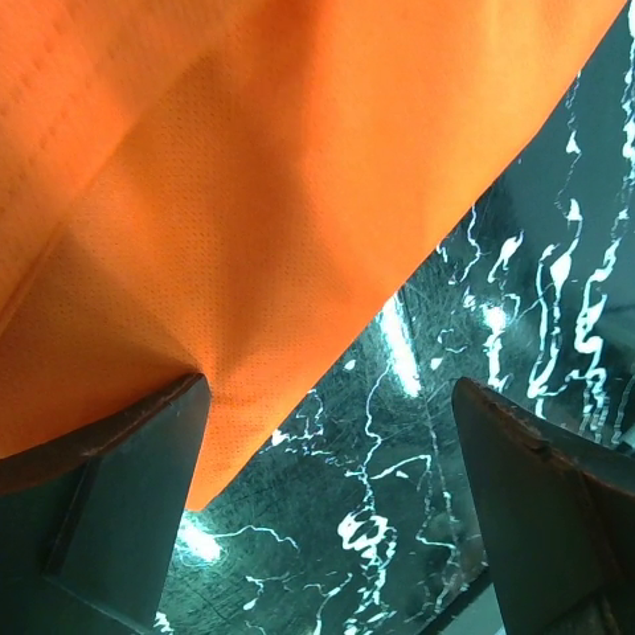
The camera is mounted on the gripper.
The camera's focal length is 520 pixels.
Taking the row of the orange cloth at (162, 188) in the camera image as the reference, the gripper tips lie below it.
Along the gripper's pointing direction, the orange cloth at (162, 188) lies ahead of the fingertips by 0.7 inches.
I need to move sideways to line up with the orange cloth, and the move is 1.5 inches to the left.
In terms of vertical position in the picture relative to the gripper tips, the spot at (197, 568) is further down.
